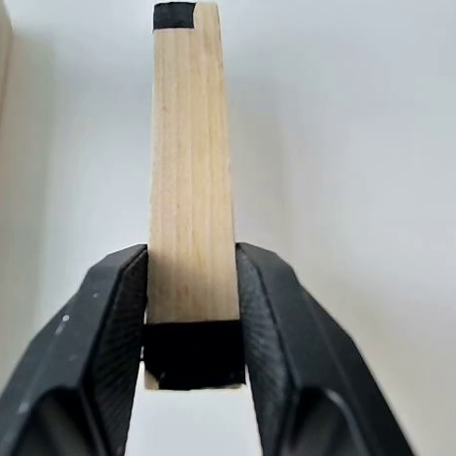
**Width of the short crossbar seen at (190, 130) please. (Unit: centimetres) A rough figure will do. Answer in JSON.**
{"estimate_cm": 3}

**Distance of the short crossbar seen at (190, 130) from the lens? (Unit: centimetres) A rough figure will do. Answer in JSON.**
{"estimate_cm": 11}

